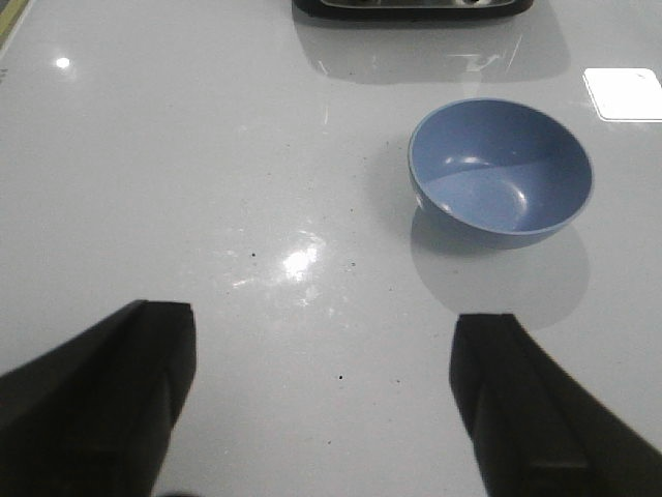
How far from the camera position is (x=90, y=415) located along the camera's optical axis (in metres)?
0.077

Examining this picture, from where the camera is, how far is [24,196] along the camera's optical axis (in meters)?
0.425

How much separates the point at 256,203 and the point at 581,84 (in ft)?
1.141

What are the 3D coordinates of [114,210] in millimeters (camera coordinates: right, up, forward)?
(-178, 12, 417)

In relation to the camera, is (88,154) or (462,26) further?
(462,26)

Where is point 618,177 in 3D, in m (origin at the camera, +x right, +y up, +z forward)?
(0.247, 0.041, 0.441)

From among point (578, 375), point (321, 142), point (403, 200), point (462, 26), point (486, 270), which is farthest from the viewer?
point (462, 26)

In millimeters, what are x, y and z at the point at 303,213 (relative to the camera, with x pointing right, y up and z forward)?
(-23, 10, 416)

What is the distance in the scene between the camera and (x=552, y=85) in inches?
20.09

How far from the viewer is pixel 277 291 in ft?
1.229

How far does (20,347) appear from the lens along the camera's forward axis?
0.350m

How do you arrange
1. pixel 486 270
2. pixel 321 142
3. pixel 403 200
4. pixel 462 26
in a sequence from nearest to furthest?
pixel 486 270 → pixel 403 200 → pixel 321 142 → pixel 462 26

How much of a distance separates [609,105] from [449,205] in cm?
21.2

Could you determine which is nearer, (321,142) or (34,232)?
(34,232)

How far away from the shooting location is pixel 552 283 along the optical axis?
0.381 meters

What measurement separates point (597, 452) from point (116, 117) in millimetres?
492

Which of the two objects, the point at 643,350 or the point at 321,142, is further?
the point at 321,142

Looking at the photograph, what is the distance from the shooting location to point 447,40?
0.551 metres

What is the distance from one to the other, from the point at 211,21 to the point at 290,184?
0.255 m

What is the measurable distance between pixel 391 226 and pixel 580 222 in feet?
0.503

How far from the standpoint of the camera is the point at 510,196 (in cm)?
42.4

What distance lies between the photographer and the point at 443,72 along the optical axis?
1.708ft

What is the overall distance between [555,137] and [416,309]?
179 mm
